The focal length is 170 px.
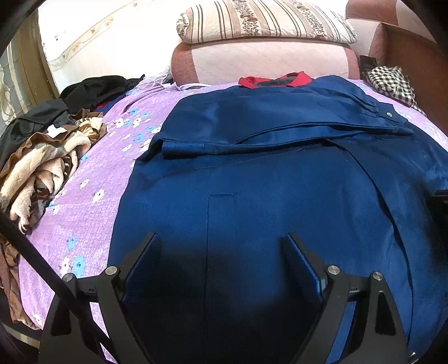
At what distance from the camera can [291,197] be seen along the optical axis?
5.36 inches

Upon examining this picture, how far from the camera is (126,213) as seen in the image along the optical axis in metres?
0.16

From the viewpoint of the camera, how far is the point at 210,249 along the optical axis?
0.401 feet

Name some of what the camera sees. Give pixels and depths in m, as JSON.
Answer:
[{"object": "lilac floral bed", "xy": [92, 195], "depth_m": 0.209}, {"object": "large dark-blue cotton jacket", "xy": [266, 180], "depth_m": 0.154}]

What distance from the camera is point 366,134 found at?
19.3 centimetres

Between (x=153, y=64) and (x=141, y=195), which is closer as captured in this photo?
(x=141, y=195)

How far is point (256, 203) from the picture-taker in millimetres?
140

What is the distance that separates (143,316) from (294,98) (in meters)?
0.33

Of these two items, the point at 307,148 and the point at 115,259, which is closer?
the point at 115,259

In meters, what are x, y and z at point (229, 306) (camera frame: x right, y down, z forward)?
(0.005, 0.078, 0.093)

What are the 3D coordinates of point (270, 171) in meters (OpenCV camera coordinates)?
(0.045, -0.015, 0.159)

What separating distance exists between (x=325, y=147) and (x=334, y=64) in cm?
62.3

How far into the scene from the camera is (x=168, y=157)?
0.722 ft

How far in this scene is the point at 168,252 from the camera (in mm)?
125

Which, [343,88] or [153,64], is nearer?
[343,88]

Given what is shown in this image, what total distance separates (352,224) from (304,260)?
65mm

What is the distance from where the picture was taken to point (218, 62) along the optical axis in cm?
49.4

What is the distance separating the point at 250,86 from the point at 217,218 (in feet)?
1.18
